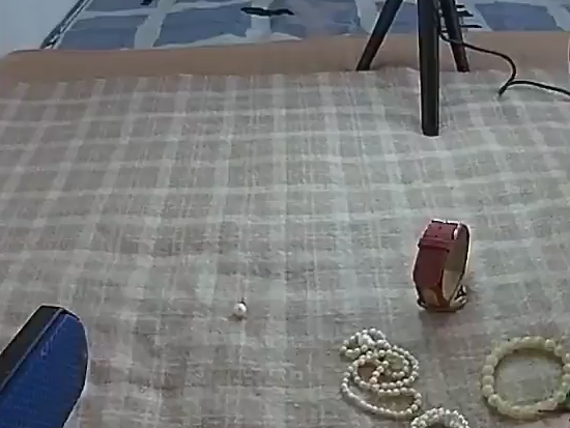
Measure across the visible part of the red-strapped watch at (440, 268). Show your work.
Real span ~ 5.8 cm
Opposite edges: (438, 311), (443, 222)
Apparent span = sqrt((443 - 438)**2 + (311 - 222)**2) = 89 px
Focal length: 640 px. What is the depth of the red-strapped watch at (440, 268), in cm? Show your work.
Distance = focal length * real span / apparent span = 640 * 5.8 / 89 = 41.7 cm
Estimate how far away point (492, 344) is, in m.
0.38
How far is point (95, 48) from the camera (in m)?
0.79
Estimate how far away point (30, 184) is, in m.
0.51
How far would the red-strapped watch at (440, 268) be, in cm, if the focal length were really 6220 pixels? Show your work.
Distance = focal length * real span / apparent span = 6220 * 5.8 / 89 = 405.3 cm
